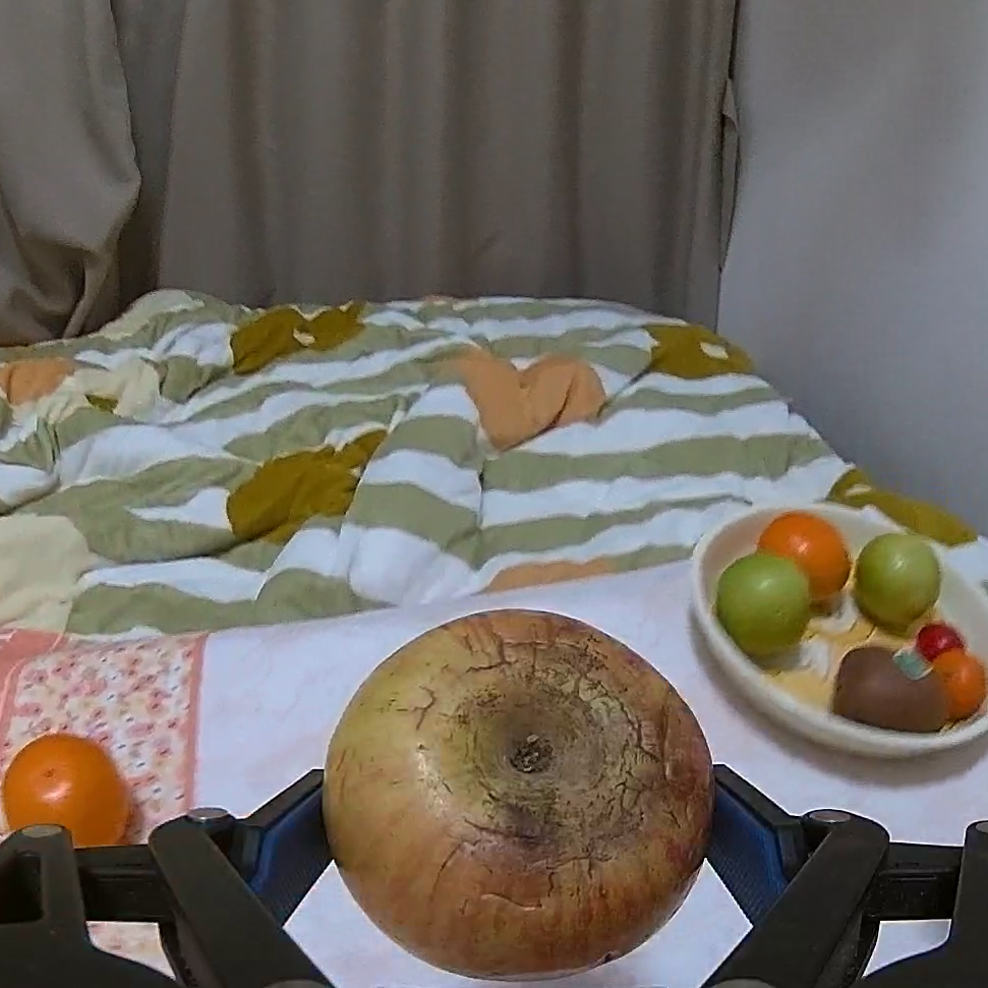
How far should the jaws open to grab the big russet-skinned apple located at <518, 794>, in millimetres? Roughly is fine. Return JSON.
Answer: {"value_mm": 67}
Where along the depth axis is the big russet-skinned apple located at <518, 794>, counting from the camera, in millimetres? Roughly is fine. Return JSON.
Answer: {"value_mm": 116}
